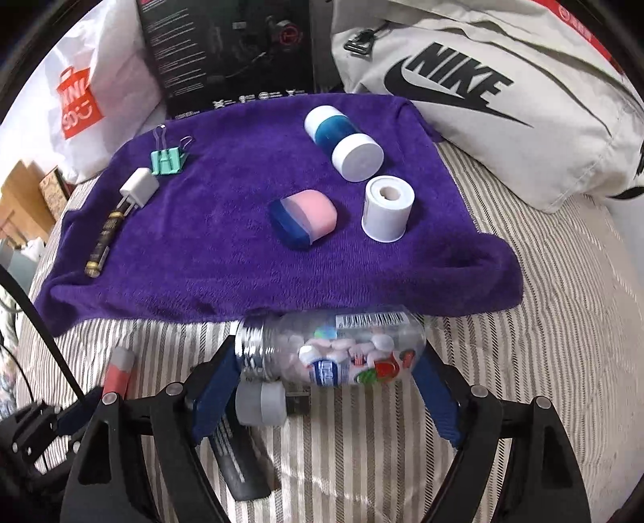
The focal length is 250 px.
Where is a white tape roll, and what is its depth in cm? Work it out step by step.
Location: (390, 196)
Edges: (364, 202), (408, 215)
Size in the image = sqrt((408 - 364)^2 + (215 - 202)^2) = 46 px
Real size: about 2.6 cm
Distance = focal length * real size / size in the image = 250 * 2.6 / 46 = 14.1 cm
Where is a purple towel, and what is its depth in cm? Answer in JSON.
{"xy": [200, 255], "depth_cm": 15.3}
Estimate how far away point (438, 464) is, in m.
0.09
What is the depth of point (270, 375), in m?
0.10
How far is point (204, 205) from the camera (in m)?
0.17
